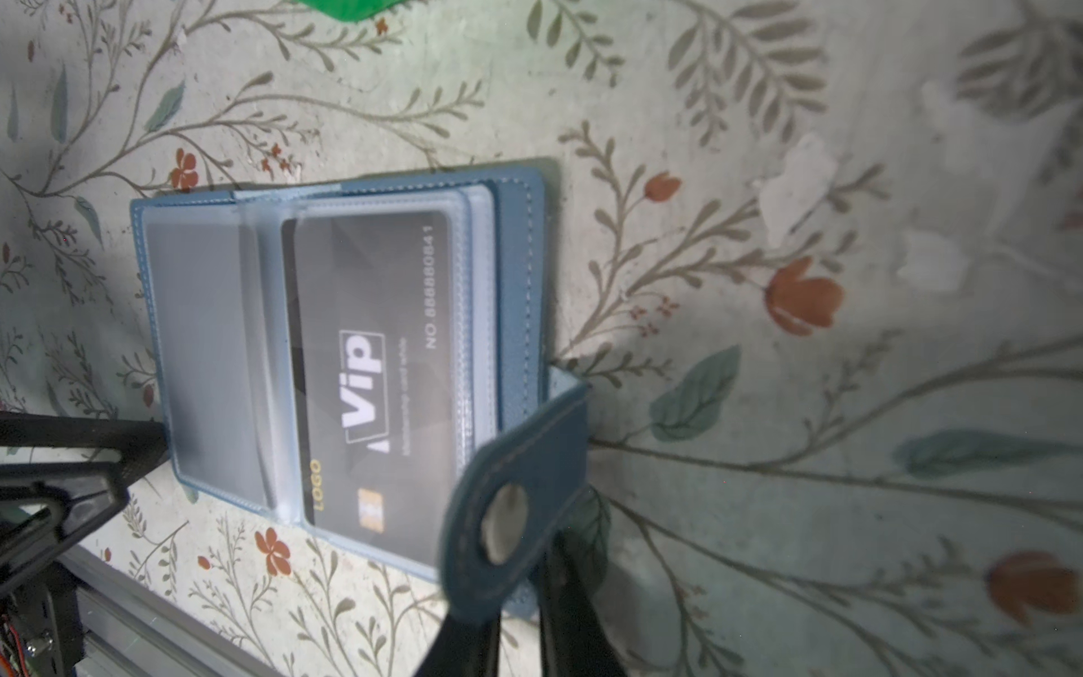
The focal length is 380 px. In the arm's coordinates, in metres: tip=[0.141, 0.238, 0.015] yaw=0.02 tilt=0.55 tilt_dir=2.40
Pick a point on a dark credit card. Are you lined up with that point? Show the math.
Dark credit card: at (366, 266)
Going straight down, the gripper lands at: (526, 535)
Gap right in the picture ≈ -0.038 m
Gap up in the picture ≈ 0.066 m
Picture right, in the arm's axes = (cos(yaw), sin(yaw)) = (cos(0.02), sin(0.02)) = (1.000, 0.020)
Picture up, in the arm's axes = (-sin(yaw), cos(yaw)) = (-0.020, 1.000)
Move = gap right × picture right + gap up × picture up = -0.038 × (1.000, 0.020) + 0.066 × (-0.020, 1.000) = (-0.039, 0.065) m
New position = tip + move = (0.141, 0.238) + (-0.039, 0.065) = (0.102, 0.303) m
Distance to move = √((-0.039)² + 0.065²) = 0.076 m
Lined up (within 0.02 m)? 0.076 ≥ 0.02, so no
